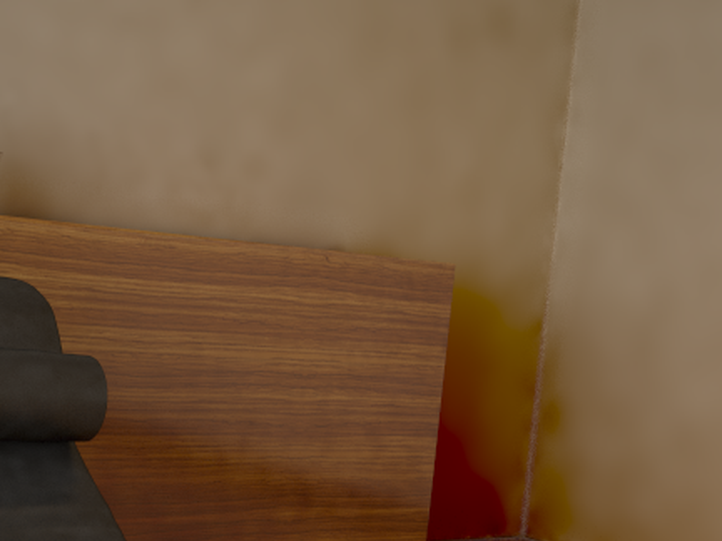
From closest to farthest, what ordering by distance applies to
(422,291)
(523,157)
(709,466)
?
(422,291), (709,466), (523,157)

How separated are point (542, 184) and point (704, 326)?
703 millimetres

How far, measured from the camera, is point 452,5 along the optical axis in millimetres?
4141

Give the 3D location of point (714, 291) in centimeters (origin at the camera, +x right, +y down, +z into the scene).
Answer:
(96, 6, 398)

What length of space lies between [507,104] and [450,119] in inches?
8.8

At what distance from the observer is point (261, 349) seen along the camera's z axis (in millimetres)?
3287

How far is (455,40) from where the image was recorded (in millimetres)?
4156

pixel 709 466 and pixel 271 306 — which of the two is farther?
pixel 709 466

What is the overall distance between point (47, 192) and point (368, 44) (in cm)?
102

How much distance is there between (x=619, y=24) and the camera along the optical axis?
4.33m

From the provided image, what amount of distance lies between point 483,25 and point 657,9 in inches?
19.7

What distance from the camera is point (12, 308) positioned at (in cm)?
229

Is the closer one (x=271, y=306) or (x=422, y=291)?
(x=271, y=306)

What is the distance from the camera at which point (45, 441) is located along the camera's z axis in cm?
218

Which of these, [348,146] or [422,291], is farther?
[348,146]

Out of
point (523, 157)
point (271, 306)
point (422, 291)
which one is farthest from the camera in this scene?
point (523, 157)

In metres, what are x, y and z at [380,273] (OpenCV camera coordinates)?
(0.05, 0.01, 3.48)

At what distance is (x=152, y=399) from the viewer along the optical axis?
312cm

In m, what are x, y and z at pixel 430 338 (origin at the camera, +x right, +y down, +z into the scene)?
(0.17, 0.16, 3.59)

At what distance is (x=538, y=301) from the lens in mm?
4444

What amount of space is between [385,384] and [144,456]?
0.66 metres

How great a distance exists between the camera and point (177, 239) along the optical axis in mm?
3132

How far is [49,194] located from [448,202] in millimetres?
1233
